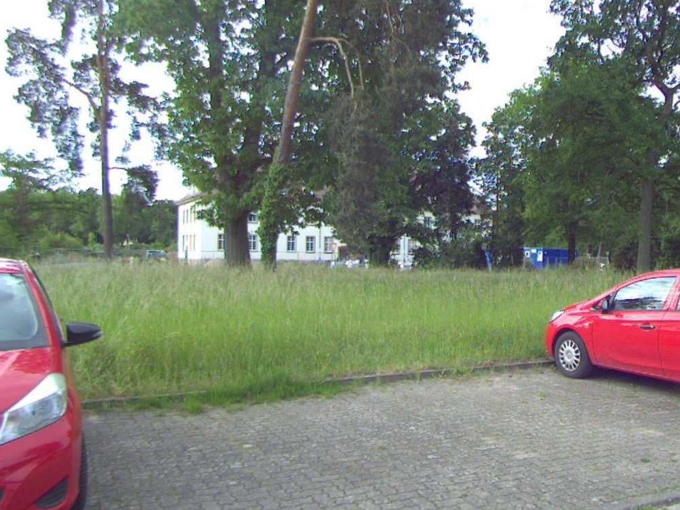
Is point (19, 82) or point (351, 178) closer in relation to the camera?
point (351, 178)

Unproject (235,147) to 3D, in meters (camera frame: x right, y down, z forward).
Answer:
(-4.28, -4.28, 28.70)

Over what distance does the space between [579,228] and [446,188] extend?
37.2ft

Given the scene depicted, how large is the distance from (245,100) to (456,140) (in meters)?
31.2

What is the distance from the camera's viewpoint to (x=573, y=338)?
8.45 meters

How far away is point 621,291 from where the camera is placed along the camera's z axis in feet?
26.7

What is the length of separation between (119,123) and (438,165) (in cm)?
2440

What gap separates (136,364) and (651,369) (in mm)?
5753

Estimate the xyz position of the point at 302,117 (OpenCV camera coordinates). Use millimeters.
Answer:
(-1467, -5354, 27643)

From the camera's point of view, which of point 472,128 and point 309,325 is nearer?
point 309,325

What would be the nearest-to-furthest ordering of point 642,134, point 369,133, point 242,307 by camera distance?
point 242,307
point 369,133
point 642,134

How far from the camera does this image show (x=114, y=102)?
44.4m

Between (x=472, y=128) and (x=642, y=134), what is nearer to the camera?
(x=642, y=134)

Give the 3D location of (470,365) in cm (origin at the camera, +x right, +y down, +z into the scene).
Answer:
(173, 141, 879)

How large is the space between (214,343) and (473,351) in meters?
3.45

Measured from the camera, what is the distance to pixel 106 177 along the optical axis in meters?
43.3

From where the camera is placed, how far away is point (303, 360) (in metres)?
8.40

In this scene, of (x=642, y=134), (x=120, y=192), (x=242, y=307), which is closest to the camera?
(x=242, y=307)

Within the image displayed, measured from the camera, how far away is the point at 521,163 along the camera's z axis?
2261 inches

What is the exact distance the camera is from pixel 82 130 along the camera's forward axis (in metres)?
45.7

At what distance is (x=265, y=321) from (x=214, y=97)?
74.1 feet

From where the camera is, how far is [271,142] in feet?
103

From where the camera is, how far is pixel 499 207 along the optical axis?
2062 inches
